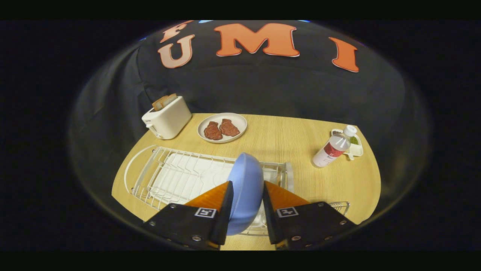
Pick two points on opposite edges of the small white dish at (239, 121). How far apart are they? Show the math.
Physical span: about 19.5 cm
Edge pixels: (197, 131), (247, 125)
Span in pixels = sqrt((247 - 197)^2 + (131 - 125)^2) = 50 px
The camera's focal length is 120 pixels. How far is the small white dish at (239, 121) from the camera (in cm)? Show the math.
Depth = focal length * physical span / span in pixels = 120 * 19.5 / 50 = 46.8 cm
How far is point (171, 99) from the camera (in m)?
0.407
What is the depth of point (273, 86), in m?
0.461
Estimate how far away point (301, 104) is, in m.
0.489
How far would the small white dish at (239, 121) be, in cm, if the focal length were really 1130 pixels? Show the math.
Depth = focal length * physical span / span in pixels = 1130 * 19.5 / 50 = 440.7 cm
